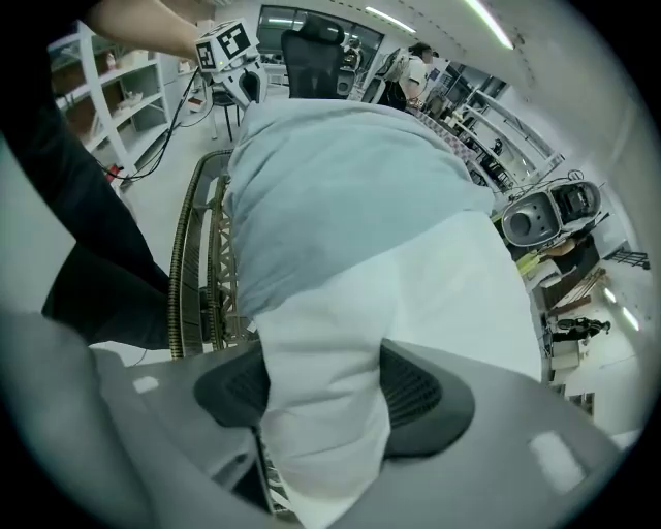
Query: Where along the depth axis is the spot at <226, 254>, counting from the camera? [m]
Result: 0.201 m, roughly.
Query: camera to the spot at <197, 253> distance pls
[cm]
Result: I'd say 20.5 cm.
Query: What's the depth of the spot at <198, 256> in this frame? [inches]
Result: Its depth is about 8.1 in.
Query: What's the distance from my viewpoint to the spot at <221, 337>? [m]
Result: Maybe 0.160 m.
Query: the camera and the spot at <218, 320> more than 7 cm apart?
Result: yes
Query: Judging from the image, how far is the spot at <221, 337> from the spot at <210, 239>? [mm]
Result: Close to 143 mm.
